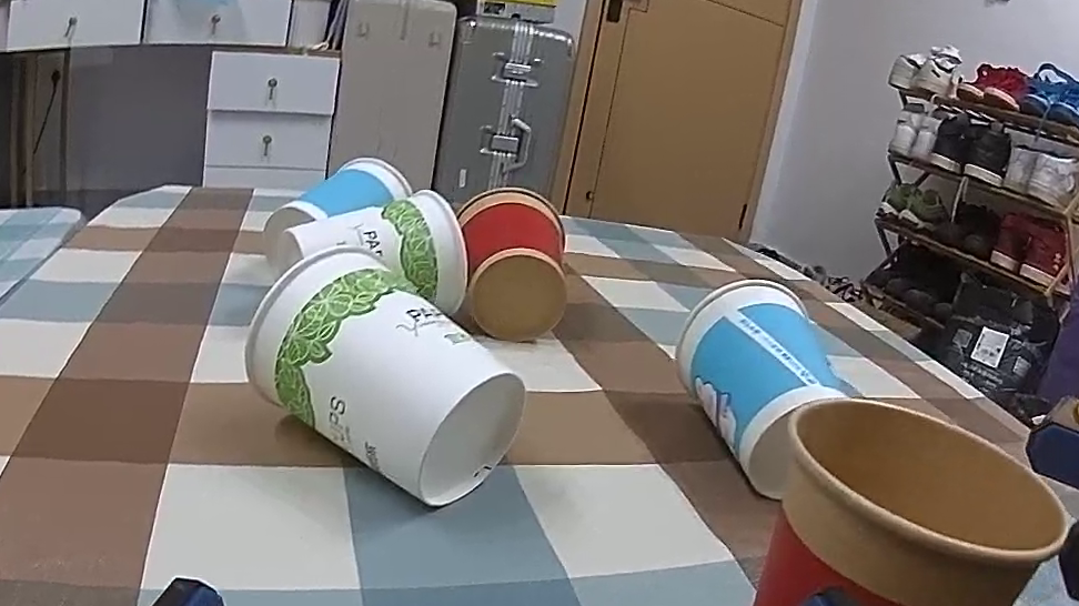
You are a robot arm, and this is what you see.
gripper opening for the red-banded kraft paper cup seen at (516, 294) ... 4.9 cm
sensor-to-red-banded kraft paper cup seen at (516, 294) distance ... 36.5 cm
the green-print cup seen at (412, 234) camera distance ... 34.2 cm
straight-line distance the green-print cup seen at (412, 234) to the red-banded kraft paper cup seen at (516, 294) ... 6.5 cm
